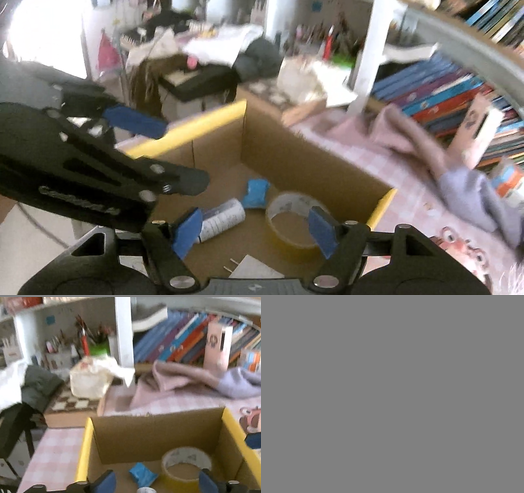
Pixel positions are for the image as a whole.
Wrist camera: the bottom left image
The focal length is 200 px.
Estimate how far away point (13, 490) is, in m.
0.718
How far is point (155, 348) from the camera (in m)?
0.660
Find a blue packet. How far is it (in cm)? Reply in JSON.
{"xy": [143, 475], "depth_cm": 33.8}
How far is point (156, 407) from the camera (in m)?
0.544
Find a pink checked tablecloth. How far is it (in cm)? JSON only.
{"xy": [56, 451], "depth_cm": 40.6}
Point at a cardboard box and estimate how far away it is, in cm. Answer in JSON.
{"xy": [157, 433], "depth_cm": 34.3}
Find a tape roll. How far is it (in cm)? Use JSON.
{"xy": [185, 468], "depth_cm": 36.6}
